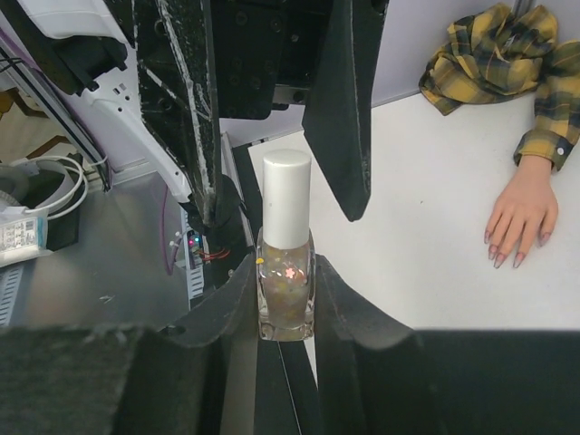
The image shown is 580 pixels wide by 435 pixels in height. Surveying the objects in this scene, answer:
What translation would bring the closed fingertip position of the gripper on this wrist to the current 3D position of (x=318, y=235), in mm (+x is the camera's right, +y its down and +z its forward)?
(50, 6, 479)

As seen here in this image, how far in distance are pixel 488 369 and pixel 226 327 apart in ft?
0.187

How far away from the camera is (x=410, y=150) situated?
711 mm

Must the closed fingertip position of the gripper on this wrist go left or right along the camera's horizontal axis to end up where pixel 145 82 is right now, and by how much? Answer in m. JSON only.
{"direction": "left", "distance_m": 0.059}

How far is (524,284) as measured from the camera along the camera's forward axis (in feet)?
1.679

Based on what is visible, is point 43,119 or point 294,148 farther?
point 43,119

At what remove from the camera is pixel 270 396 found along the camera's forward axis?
47.7 centimetres

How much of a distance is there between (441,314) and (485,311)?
0.060m

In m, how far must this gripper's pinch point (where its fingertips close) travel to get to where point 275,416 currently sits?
0.393

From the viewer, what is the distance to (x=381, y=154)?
2.366 feet

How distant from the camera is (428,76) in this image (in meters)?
0.799

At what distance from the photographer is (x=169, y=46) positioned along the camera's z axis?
0.140m

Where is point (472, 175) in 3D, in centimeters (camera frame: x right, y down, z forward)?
(33.4, -8.6, 64.7)

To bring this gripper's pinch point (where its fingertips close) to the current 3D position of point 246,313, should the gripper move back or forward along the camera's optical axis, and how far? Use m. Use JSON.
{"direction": "back", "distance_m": 0.054}

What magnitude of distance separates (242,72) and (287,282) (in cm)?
10.2

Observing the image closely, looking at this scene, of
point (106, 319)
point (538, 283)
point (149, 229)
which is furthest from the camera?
point (149, 229)

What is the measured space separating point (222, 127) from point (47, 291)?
497mm

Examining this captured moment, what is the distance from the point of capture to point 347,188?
0.453 ft

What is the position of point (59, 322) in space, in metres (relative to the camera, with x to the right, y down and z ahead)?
(-0.406, 0.175, 0.613)

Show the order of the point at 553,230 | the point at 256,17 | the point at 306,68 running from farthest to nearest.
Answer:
the point at 553,230 > the point at 306,68 > the point at 256,17

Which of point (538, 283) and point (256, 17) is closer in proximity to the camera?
point (256, 17)

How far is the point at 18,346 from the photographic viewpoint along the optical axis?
3.3cm

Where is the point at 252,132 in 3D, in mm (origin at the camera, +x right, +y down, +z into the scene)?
(-94, -216, 855)

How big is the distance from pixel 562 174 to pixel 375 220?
1.102ft

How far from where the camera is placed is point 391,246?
589mm

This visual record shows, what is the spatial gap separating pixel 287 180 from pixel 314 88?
7.6cm

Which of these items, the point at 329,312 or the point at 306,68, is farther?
the point at 306,68
